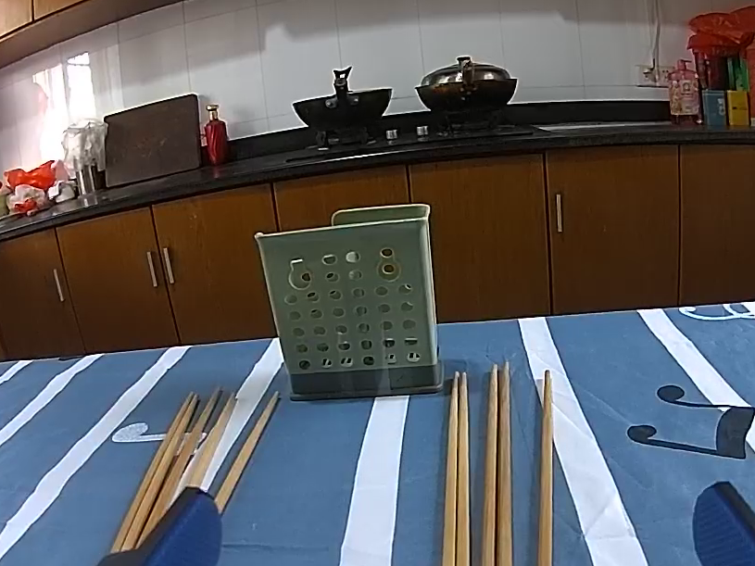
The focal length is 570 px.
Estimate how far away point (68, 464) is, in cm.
37.0
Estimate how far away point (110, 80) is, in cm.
176.0
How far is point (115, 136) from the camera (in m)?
1.783
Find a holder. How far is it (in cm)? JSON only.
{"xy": [356, 314], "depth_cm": 43.1}
